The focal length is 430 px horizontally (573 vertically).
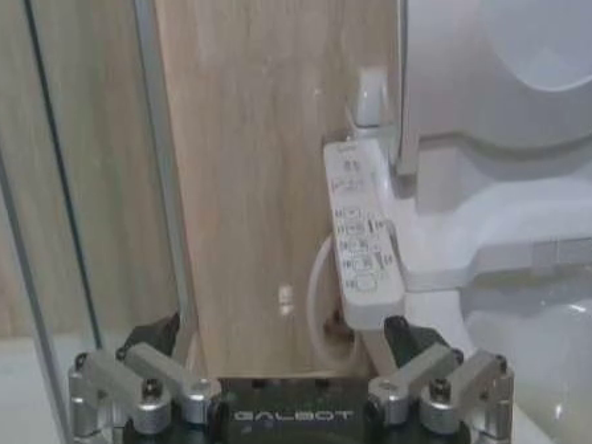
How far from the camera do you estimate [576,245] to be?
0.59m

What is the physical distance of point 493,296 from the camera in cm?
61.3

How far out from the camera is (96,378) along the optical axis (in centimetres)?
14.0

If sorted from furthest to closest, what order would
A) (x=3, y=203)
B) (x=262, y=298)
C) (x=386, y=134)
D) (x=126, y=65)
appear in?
(x=262, y=298)
(x=126, y=65)
(x=386, y=134)
(x=3, y=203)

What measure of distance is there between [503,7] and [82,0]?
24.12 inches

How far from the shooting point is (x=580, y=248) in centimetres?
59.3

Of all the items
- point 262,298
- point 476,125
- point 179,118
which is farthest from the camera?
point 262,298

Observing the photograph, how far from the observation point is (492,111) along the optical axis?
555 mm

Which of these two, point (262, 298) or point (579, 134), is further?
point (262, 298)

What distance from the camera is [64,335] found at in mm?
550

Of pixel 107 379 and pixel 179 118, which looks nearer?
pixel 107 379

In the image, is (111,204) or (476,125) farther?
(111,204)

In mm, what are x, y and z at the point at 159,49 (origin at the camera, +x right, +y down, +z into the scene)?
(-283, -265, 851)

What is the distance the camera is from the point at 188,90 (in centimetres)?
88.3

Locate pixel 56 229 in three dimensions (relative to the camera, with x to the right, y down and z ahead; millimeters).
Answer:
(-299, 7, 512)

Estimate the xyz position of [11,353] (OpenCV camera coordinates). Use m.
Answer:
(-0.708, 0.244, 1.024)

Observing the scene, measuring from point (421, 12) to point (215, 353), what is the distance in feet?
2.49

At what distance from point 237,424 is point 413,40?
0.48m

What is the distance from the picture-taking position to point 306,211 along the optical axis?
96.7cm

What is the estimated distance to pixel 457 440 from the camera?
12.6cm

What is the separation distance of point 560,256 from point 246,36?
61.2 centimetres

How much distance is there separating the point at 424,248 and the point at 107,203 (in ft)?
1.64
